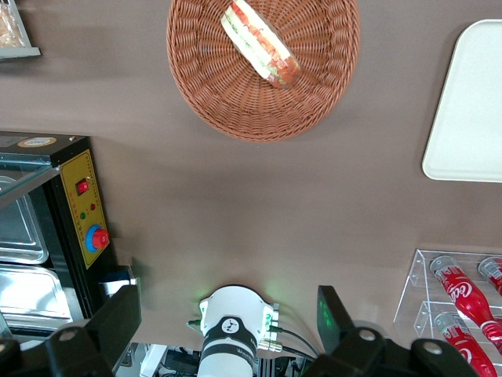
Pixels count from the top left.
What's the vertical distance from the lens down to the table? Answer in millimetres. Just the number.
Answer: 563
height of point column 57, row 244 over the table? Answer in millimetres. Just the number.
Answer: 145
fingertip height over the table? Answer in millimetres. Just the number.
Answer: 443
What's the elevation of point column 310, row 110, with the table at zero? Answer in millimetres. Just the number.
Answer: 40
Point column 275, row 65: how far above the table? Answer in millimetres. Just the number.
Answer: 129
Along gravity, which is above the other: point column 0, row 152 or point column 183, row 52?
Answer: point column 0, row 152
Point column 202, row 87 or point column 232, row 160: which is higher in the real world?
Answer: point column 202, row 87
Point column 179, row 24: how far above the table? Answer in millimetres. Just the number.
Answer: 47
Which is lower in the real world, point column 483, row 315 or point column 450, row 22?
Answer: point column 450, row 22
